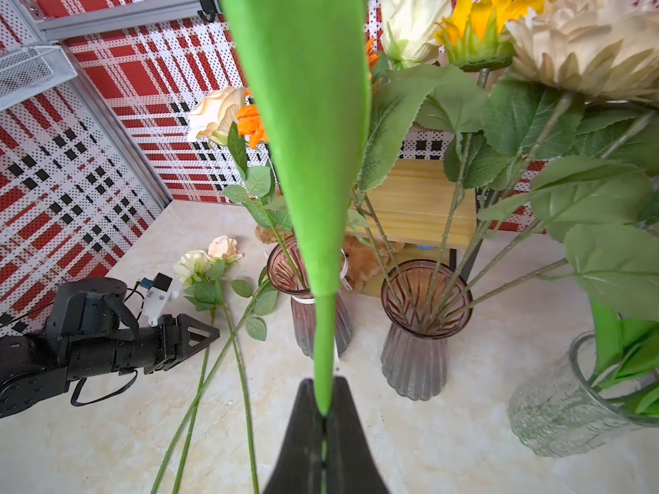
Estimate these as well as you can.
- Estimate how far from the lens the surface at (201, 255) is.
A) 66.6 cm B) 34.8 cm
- A
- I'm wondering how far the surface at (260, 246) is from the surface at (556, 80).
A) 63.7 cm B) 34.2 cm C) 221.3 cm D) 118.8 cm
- A
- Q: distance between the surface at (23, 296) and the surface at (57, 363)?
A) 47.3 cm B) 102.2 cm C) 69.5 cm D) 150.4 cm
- A
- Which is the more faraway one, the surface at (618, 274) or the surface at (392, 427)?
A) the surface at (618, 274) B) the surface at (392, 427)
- B
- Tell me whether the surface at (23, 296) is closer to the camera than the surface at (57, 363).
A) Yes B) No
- B
